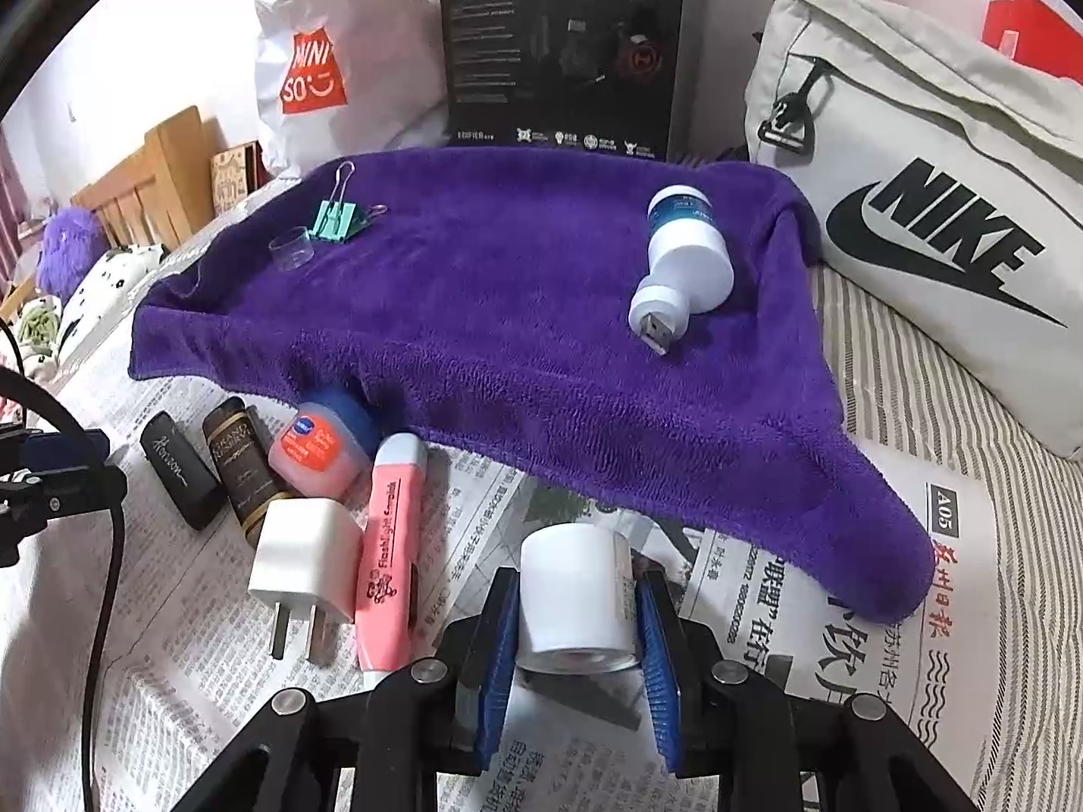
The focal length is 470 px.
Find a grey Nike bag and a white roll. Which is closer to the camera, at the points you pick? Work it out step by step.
Grey Nike bag: at (925, 213), depth ≈ 16.4 cm
White roll: at (576, 569), depth ≈ 10.4 cm
Compare the depths: 10.4 < 16.4
Closer to the camera: white roll
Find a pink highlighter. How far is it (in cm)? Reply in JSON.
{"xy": [390, 535], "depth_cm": 12.4}
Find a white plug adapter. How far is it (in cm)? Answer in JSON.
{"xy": [311, 542], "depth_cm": 10.8}
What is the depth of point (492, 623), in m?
0.09
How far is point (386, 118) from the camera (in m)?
0.32
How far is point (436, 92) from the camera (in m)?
0.32
